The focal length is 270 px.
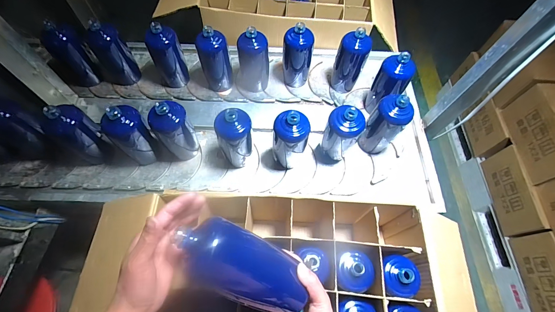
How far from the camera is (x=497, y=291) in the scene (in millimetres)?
1199

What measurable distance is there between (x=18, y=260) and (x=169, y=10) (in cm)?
78.0

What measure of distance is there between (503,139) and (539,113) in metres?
0.179

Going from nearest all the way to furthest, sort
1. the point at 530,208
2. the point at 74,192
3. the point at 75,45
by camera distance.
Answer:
the point at 74,192
the point at 75,45
the point at 530,208

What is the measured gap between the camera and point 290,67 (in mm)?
761

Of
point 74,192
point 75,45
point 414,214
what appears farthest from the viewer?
point 75,45

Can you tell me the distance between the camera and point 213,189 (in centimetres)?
66.9

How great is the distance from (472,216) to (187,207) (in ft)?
5.010

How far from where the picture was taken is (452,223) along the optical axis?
611 millimetres

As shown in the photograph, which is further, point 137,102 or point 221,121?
point 137,102

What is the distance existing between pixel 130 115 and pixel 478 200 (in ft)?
5.230

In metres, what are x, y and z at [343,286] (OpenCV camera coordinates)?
(0.127, 0.251, 0.511)

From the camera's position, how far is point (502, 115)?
47.33 inches

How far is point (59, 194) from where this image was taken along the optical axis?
2.087ft

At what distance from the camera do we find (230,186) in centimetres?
67.4

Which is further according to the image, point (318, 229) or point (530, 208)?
point (530, 208)

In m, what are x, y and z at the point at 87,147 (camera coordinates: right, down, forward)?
(-0.468, -0.020, 0.657)

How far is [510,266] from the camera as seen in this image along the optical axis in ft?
3.896

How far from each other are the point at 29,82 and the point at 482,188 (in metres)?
1.777

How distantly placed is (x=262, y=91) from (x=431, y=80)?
54.94 inches

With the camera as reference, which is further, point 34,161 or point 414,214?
point 34,161

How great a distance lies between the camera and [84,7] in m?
0.781

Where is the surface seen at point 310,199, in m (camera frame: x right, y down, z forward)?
(0.083, 0.110, 0.673)
